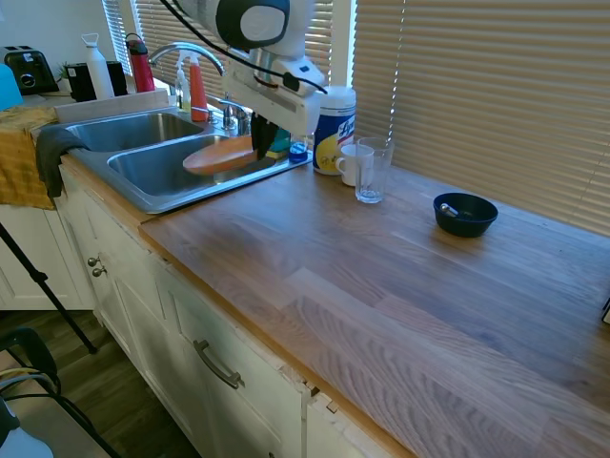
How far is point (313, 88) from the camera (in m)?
0.592
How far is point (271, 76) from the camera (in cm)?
59.6
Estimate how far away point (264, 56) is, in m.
0.580
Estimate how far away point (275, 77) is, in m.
0.594
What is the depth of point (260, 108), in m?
0.666
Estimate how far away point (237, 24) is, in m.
0.483
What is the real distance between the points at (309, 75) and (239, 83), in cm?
14.5
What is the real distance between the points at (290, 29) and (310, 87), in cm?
8.5
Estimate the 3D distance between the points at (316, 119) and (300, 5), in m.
0.170
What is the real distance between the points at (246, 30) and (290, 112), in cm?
16.3
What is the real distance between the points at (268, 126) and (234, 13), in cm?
22.9
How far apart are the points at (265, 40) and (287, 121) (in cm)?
15.2
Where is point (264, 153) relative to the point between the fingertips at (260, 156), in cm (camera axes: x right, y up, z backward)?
0.9, 0.3, 1.5
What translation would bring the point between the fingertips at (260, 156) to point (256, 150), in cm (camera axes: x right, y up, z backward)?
-0.5, 0.8, 1.7
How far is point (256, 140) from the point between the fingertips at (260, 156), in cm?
3.8
